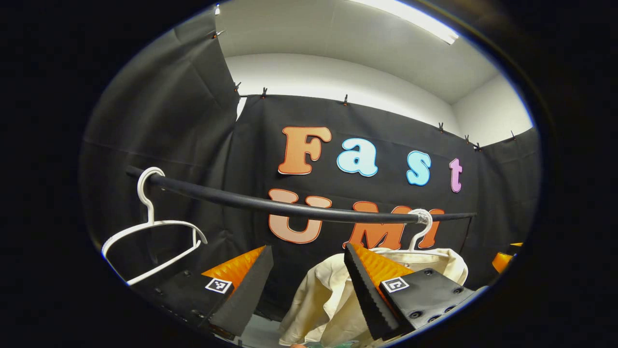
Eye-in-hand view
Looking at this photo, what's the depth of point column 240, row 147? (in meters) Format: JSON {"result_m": 0.854}
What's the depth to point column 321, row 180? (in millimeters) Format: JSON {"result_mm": 757}
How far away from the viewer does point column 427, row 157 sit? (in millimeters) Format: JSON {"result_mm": 729}
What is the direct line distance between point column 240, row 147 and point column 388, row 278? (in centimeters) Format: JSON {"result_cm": 94.8}
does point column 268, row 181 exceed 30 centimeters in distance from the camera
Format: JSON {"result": true}
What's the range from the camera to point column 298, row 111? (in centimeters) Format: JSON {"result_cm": 93.4}
